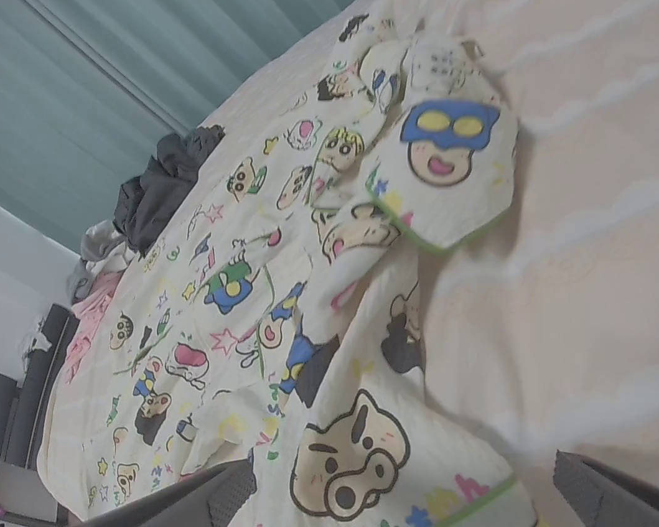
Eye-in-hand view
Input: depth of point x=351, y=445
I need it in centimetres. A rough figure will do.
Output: Roughly 11 cm.
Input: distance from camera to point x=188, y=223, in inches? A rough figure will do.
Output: Estimated at 18 in.
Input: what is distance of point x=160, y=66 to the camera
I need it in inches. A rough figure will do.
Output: The depth is 57 in.
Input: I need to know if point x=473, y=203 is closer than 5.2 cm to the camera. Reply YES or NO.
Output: NO.
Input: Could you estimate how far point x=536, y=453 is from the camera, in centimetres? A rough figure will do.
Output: I'd say 8 cm.
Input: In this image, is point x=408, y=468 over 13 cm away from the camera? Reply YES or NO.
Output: NO.
